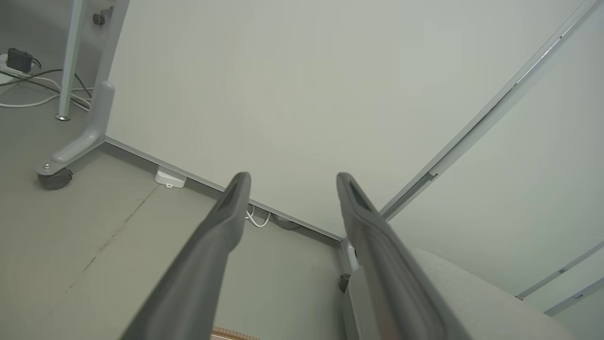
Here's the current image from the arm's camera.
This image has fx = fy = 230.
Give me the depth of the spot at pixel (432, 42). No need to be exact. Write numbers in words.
Six hundred five millimetres
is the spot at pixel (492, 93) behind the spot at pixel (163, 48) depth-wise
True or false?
True
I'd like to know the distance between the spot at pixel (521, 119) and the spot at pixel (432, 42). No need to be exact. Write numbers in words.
Four hundred twenty-two millimetres
